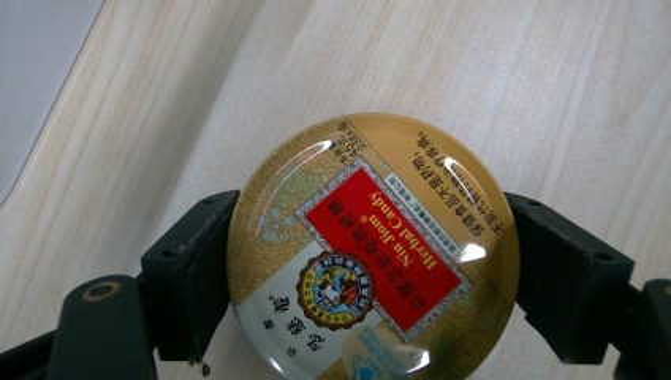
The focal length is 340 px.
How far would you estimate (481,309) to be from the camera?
72 mm

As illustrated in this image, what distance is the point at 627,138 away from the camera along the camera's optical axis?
0.355 feet

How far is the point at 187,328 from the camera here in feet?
0.216

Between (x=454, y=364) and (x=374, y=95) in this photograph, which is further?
(x=374, y=95)

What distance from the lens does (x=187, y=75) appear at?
0.354ft

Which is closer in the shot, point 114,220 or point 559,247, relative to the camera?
point 559,247

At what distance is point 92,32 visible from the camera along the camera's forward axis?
10.8cm

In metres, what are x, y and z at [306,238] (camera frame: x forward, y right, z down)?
(0.072, -0.006, 0.010)

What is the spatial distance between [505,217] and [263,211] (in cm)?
5.2

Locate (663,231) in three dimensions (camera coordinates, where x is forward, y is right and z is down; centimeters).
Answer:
(10.7, 10.3, 1.3)

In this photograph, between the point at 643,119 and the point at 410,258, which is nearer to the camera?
the point at 410,258

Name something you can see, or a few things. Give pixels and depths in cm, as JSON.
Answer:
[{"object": "herbal candy tin", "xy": [372, 250], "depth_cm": 7.2}]

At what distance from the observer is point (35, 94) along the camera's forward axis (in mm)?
107

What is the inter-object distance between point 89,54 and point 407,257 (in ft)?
0.377

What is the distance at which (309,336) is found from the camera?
0.231ft

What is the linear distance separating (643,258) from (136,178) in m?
0.160

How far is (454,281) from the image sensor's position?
0.235 feet

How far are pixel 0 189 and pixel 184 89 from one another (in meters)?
0.064
